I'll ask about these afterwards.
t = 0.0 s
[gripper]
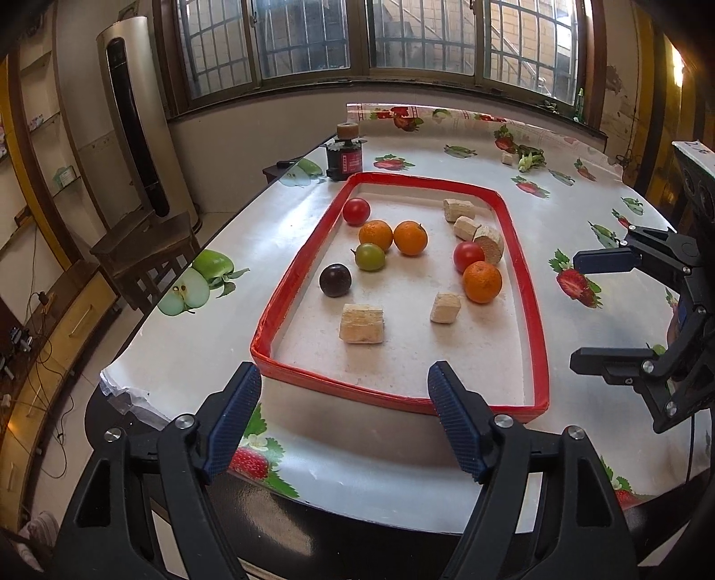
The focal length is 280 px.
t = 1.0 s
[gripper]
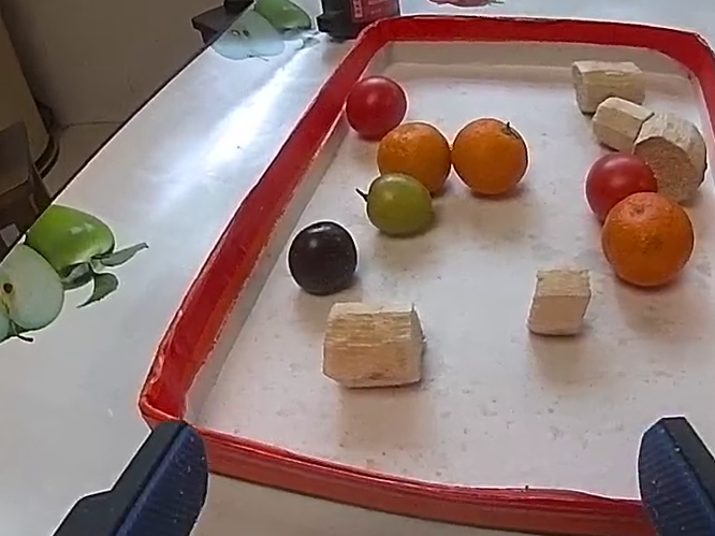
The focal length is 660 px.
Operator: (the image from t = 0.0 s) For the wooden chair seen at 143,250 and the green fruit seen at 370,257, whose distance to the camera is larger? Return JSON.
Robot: {"estimate": "wooden chair"}
